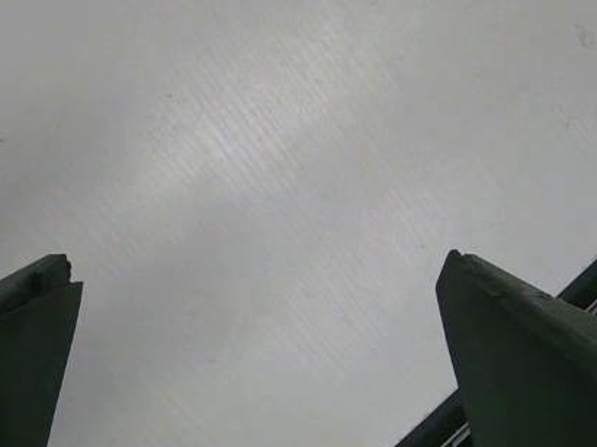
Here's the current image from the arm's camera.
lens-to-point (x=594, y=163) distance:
394 mm
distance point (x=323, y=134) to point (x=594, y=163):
176 mm
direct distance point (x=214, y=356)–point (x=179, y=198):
88 mm
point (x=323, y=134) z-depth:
347 mm
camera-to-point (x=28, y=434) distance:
118 mm
